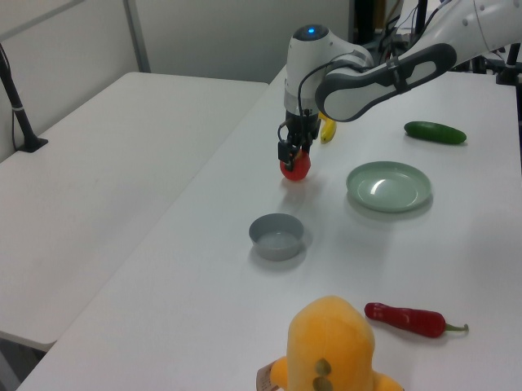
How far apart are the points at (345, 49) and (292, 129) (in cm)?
22.2
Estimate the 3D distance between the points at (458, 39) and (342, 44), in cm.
22.3
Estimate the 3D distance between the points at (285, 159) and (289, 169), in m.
0.05
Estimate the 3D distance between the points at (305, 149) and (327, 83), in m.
0.33
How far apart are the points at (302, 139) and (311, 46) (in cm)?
24.8
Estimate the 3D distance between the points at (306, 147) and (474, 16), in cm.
50.6
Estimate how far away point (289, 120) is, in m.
1.12
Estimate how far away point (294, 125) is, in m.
1.12
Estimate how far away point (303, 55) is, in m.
0.98
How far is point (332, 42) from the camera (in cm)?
97.5
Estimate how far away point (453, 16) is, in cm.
85.7
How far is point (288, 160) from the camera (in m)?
1.17
